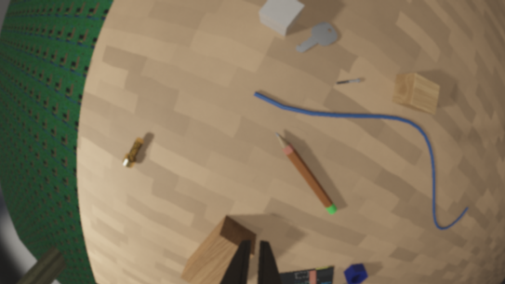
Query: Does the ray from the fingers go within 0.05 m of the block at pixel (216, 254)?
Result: no
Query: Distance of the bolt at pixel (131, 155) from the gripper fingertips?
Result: Something like 0.178 m.
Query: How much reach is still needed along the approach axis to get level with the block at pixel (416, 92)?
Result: Roughly 0.077 m ahead of the tips.
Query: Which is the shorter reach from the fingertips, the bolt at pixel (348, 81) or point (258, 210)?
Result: Point (258, 210) is the closer one.
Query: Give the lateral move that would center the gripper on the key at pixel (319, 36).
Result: That's 0.052 m right.
